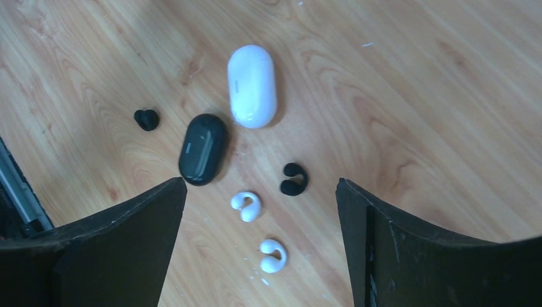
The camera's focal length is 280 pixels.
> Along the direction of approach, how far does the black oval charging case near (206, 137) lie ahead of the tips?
7.9 centimeters
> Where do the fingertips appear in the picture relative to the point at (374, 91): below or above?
below
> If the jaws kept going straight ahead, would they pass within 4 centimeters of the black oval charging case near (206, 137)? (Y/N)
N
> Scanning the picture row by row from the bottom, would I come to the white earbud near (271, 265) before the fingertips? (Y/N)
Y
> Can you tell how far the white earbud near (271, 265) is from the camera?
23.6 centimeters
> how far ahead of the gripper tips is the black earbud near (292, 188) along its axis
4.0 centimeters
